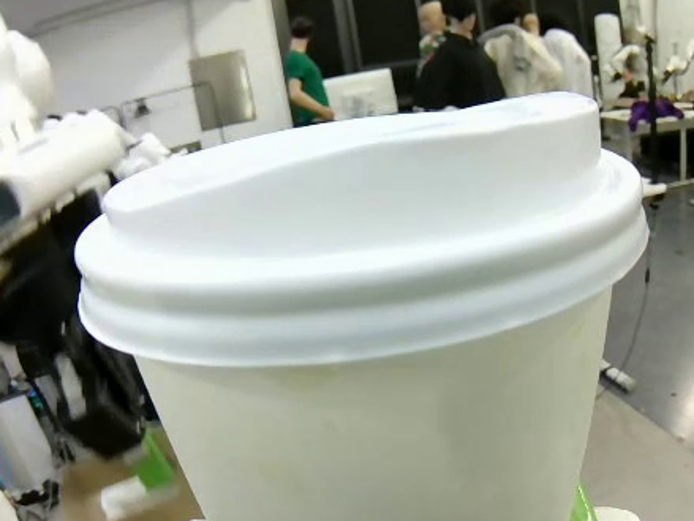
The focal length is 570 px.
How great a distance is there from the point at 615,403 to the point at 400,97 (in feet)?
14.230

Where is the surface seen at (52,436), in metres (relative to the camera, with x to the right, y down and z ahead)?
(-1.328, 0.758, 2.269)

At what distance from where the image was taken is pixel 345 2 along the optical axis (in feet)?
19.477

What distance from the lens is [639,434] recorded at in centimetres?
188.6

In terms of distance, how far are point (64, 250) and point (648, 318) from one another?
303.6cm

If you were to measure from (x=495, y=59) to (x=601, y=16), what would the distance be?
433.2 cm

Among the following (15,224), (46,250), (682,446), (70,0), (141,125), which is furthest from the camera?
(141,125)

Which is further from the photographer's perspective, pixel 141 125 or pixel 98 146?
pixel 141 125

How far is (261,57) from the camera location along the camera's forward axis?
5957 mm

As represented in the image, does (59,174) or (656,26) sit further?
(656,26)

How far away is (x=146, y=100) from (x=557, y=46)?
158.87 inches

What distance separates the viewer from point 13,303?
0.849ft

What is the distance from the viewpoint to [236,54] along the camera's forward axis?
585.2 cm

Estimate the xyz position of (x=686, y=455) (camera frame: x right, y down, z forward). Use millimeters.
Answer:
(1209, 668, 1713)

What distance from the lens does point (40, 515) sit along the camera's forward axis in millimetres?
2066

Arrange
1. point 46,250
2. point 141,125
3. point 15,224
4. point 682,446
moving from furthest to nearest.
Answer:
1. point 141,125
2. point 682,446
3. point 46,250
4. point 15,224

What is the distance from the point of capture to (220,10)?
5.694 m

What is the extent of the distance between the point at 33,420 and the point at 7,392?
0.174 m

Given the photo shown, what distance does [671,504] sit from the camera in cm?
152.8

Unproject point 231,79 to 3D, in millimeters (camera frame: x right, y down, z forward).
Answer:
(-1230, -1947, 5900)

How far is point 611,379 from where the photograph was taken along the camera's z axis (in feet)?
7.550

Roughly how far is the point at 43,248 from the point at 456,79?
2879mm
